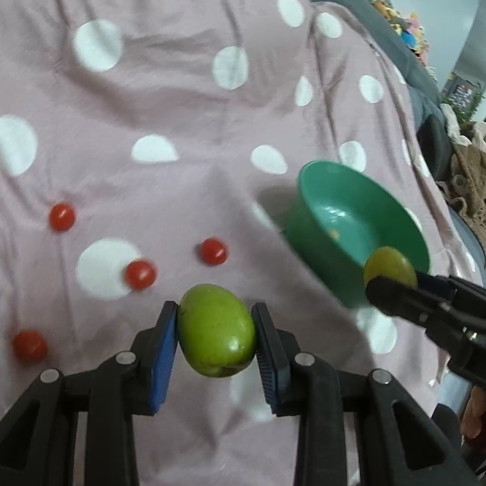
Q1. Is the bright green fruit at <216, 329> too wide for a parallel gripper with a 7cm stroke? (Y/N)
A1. N

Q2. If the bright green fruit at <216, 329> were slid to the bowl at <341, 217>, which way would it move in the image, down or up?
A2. up

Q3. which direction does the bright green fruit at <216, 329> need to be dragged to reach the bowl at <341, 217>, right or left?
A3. right

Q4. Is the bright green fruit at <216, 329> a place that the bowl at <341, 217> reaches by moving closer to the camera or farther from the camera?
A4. closer

